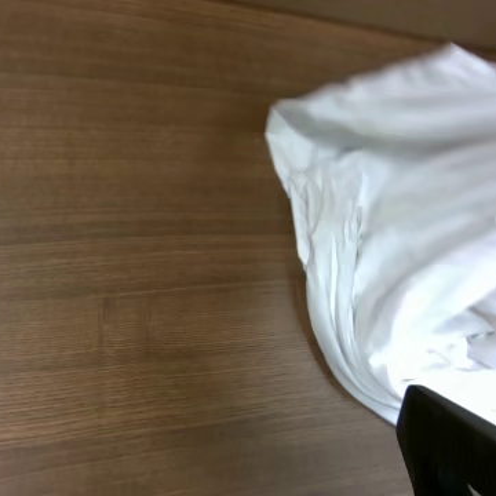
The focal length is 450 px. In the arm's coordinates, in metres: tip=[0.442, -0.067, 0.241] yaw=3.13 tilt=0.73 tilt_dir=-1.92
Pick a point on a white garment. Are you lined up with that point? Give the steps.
White garment: pixel (451, 157)
Going straight down, the gripper lands at: (85, 364)
Error right in the image ≈ 0.334 m
Error up in the image ≈ 0.197 m
Image right, in the arm's axes = (cos(yaw), sin(yaw)) = (cos(3.13), sin(3.13)) = (-1.000, 0.012)
Image up, in the arm's axes = (-sin(yaw), cos(yaw)) = (-0.012, -1.000)
Move = error right × image right + error up × image up = 0.334 × (-1.000, 0.012) + 0.197 × (-0.012, -1.000) = (-0.336, -0.193) m
Goal = tip + move = (0.442, -0.067) + (-0.336, -0.193) = (0.106, -0.260) m
Length of the move = √((-0.336)² + (-0.193)²) = 0.387 m
Lined up (within 0.02 m)? 0.387 ≥ 0.02, so no
